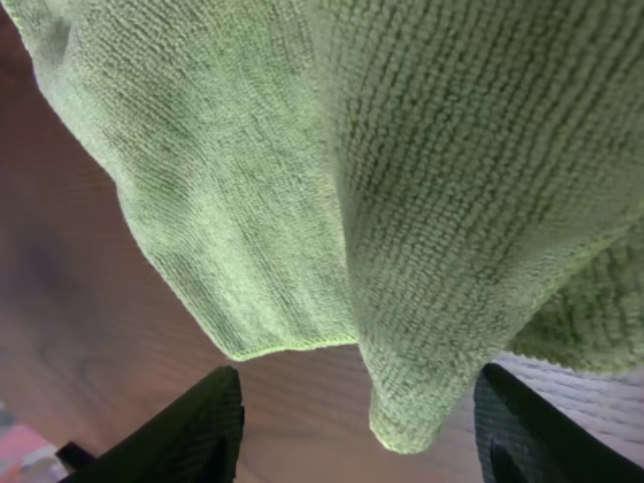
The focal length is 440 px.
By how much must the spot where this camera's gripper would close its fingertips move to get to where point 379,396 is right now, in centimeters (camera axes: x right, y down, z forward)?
(0.6, 0.1, 0.4)

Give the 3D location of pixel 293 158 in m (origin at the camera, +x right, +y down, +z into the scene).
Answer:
(-0.008, -0.024, 0.126)

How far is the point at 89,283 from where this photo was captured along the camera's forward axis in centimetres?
27.5

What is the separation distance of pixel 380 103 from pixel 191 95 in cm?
8.0

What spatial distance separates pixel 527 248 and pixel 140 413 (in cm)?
34.4

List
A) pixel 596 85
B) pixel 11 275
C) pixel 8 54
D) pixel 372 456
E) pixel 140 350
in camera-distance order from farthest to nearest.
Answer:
pixel 11 275 → pixel 140 350 → pixel 8 54 → pixel 372 456 → pixel 596 85

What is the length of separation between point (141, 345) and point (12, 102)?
146mm

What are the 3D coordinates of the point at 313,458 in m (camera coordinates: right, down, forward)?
(-0.004, 0.103, 0.208)

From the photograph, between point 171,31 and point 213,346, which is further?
point 213,346

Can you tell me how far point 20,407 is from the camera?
69.2 cm

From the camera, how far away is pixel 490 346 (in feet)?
0.27

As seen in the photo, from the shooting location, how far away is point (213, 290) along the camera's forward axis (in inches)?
7.30

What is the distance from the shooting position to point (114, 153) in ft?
0.50

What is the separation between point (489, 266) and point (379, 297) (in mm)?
23

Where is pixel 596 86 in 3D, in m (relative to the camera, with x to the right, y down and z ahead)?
(0.038, -0.022, 0.057)

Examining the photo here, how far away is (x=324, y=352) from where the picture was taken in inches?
6.42

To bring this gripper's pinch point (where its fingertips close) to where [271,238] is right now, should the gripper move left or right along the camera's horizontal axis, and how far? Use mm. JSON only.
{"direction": "left", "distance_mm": 23}

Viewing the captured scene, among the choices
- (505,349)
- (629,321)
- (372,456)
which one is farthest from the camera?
(372,456)

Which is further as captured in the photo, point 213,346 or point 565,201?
point 213,346

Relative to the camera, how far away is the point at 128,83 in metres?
0.14

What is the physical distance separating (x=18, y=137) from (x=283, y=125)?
0.622 feet

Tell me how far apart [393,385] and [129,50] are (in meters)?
0.12

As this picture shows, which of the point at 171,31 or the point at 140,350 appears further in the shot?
the point at 140,350

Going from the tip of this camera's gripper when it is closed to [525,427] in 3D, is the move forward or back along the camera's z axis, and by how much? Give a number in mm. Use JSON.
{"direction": "back", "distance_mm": 31}

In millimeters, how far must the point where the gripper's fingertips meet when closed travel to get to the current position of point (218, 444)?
29

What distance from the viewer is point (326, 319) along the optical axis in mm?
148

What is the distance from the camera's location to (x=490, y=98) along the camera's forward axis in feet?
0.21
